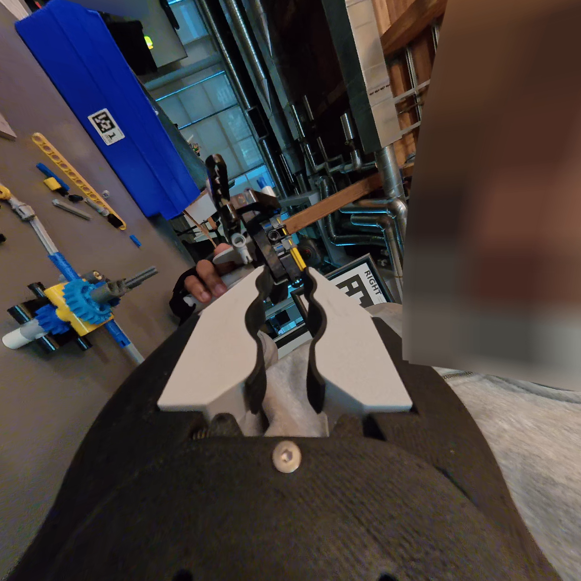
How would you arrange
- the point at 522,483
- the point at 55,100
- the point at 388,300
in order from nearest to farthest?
the point at 522,483
the point at 55,100
the point at 388,300

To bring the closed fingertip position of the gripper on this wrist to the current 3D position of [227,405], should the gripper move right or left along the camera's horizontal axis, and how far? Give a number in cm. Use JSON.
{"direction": "left", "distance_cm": 1.7}

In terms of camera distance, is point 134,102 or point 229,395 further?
point 134,102

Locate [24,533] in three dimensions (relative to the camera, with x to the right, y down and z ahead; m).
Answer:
(-0.086, 0.078, 0.078)

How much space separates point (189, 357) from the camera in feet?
0.25

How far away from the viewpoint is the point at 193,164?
0.45 metres

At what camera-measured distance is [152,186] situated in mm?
402

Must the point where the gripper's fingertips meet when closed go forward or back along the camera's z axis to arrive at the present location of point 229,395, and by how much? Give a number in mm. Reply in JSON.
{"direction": "back", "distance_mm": 86}

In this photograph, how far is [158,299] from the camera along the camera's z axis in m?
0.28

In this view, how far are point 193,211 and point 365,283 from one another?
0.59 m

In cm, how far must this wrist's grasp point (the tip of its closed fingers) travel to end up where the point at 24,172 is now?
20.7

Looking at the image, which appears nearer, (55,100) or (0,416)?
(0,416)

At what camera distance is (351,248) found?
14.754 feet

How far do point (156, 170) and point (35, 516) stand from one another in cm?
43.4

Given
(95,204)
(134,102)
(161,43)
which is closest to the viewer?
(95,204)

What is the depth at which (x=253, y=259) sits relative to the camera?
0.28 metres

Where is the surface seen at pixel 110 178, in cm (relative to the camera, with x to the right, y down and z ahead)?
(-26.1, -16.2, 35.2)

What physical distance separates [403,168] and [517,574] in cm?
349.4

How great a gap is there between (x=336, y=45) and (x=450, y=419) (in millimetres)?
3297

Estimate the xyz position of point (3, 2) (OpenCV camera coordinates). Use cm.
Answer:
(-37.9, -38.0, 32.2)

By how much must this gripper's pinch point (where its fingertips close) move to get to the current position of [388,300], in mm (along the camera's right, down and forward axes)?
(338, 49, 683)

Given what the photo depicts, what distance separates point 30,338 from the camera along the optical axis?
0.10m

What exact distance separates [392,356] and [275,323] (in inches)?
177.17

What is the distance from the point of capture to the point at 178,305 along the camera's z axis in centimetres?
26.9

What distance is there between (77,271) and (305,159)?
199.07 inches

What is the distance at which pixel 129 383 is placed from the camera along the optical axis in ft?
0.23

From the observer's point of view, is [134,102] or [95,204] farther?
[134,102]
